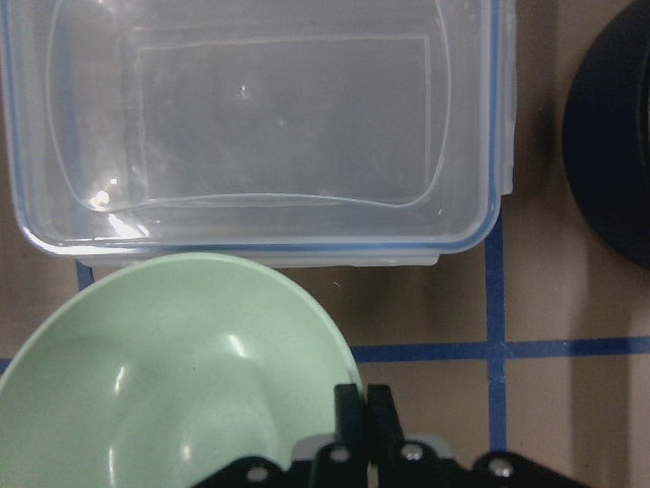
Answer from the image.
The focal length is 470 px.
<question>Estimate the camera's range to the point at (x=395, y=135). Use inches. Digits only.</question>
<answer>10.4</answer>
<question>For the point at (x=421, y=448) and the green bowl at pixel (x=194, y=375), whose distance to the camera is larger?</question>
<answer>green bowl at pixel (x=194, y=375)</answer>
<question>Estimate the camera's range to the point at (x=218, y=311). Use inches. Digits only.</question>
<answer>7.9</answer>
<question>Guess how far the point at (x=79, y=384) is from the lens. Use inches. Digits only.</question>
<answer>7.6</answer>
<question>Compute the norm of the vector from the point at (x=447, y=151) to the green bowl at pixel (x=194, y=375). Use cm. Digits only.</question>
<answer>17.5</answer>
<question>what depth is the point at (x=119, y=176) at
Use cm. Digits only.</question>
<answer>27.6</answer>
